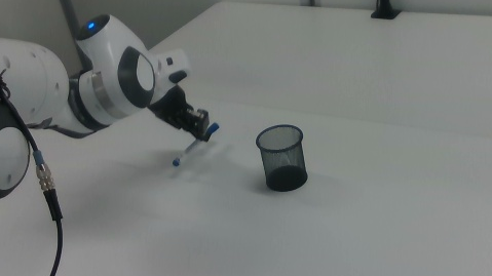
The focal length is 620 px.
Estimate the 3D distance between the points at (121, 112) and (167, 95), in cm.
15.1
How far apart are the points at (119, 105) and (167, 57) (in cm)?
17.7
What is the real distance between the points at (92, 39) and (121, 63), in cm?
6.4
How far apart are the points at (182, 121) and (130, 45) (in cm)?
21.4
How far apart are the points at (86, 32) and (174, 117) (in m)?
0.271
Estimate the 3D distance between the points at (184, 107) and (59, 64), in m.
0.395
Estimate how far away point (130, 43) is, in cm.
107.8
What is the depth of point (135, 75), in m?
1.025
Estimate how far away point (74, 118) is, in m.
1.037
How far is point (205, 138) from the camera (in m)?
1.305
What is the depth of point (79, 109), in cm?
103.1
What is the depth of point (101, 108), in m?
1.027
